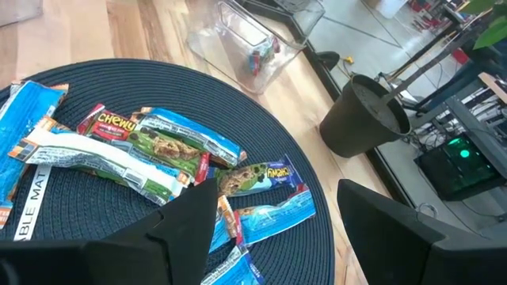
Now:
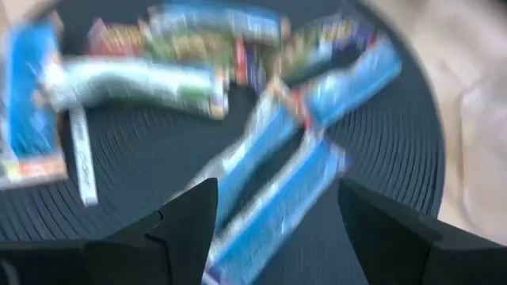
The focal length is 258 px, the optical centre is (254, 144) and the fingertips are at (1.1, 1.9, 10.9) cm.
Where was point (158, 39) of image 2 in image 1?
[145, 132]
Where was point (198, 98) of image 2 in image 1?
[159, 194]
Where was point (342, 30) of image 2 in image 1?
[281, 174]
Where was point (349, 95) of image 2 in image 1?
[275, 225]
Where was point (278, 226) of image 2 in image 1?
out of view
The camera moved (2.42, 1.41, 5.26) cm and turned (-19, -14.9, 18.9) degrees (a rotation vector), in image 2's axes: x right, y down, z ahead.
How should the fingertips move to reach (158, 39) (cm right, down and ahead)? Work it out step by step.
In image 1: (145, 132)
Lens distortion: small
Without the rotation = (145, 132) rotated by (19, 14.9, -18.9) degrees = (202, 73)
Disparity in x = 202 - 158 = 44 px
Pixels from centre = 202 - 254 = -52 px
Depth = (focal length * move right - pixels from centre * move ahead) / disparity = (258 * 2.42 - (-52) * 5.26) / 44 = (624.36 - (-273.52)) / 44 = 897.88 / 44 = 20.4 cm
Right of the camera = (x - centre x) * depth / focal length = (158 - 254) * 20.4 / 258 = -7.6 cm
Down from the camera = (y - centre y) * depth / focal length = (39 - 144) * 20.4 / 258 = -8.3 cm
Offset = (right, down, depth) - fingertips = (-7.6, -8.3, 20.4) - (1.1, 1.9, 10.9) = (-8.7, -10.2, 9.5) cm
Between the fingers? no
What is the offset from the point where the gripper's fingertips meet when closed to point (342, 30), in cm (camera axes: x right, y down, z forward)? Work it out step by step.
In image 1: (281, 174)
Lens distortion: small
Without the rotation = (281, 174) rotated by (19, 14.9, -18.9) degrees = (348, 64)
Disparity in y = 64 - 30 = 34 px
Pixels from centre = 64 - 144 = -80 px
Depth = (focal length * move down - pixels from centre * move ahead) / disparity = (258 * 1.41 - (-80) * 5.26) / 34 = (363.78 - (-420.8)) / 34 = 784.58 / 34 = 23.1 cm
Right of the camera: about 8.0 cm
Down from the camera: about -10.3 cm
Offset = (right, down, depth) - fingertips = (8.0, -10.3, 23.1) - (1.1, 1.9, 10.9) = (6.9, -12.2, 12.2) cm
Between the fingers? no
